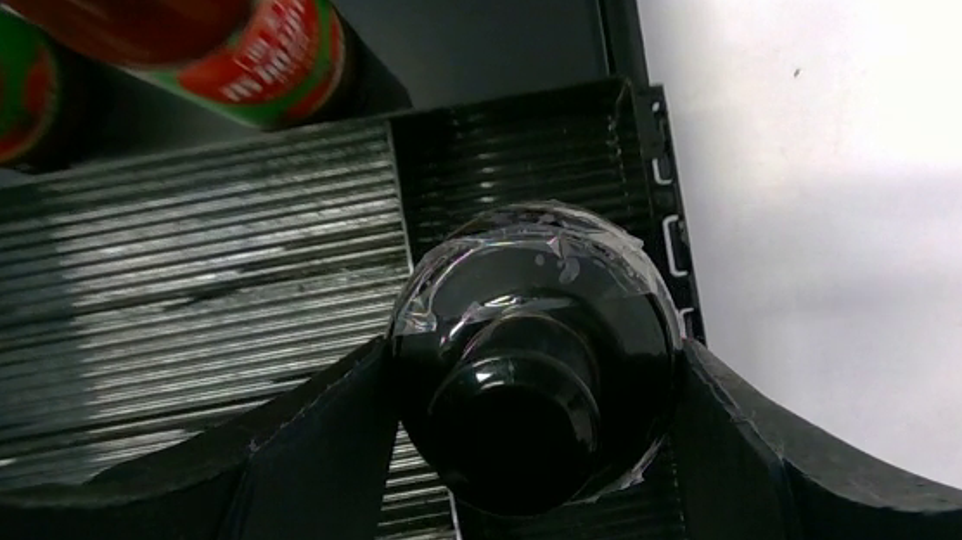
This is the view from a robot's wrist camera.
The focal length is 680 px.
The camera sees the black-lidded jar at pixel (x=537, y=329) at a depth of 4.5 in.
